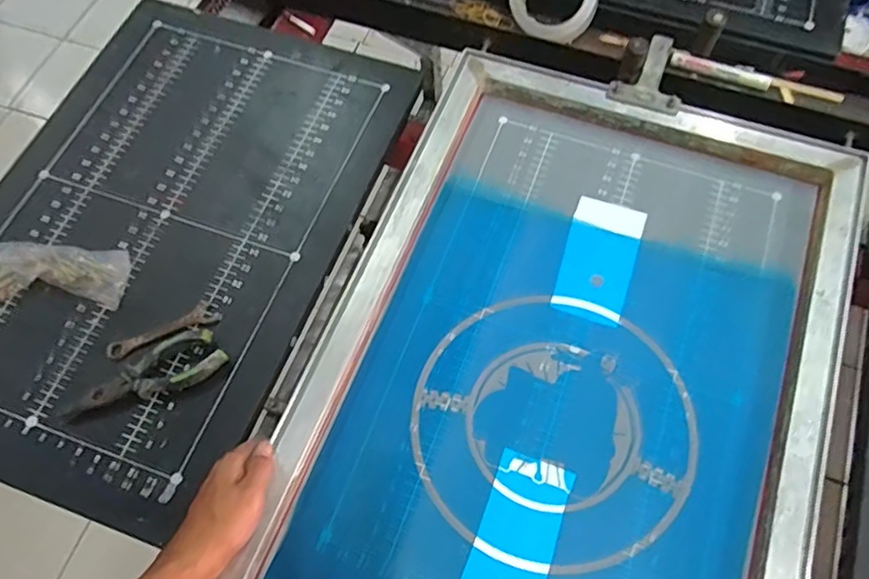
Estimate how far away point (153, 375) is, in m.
0.55
